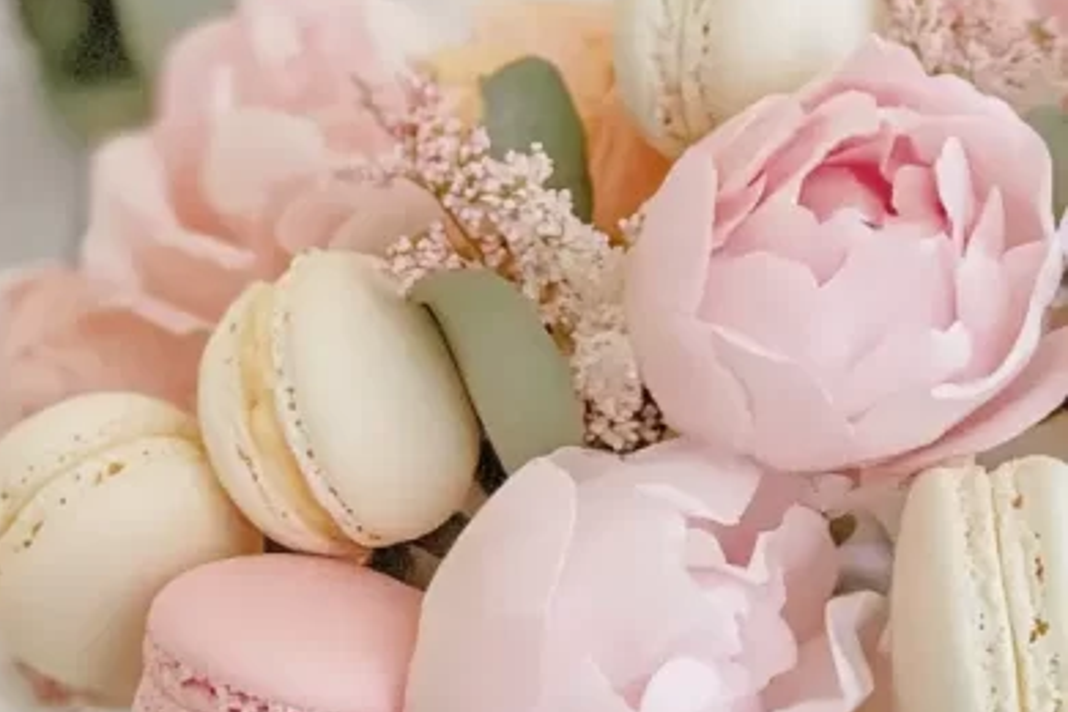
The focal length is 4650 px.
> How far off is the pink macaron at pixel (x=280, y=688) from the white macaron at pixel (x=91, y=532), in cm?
5 centimetres
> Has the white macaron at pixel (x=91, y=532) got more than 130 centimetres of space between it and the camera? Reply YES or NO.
NO
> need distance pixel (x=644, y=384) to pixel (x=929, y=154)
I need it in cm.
6 centimetres
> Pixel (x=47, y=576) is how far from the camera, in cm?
72 centimetres
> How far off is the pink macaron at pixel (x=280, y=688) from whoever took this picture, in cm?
68 centimetres
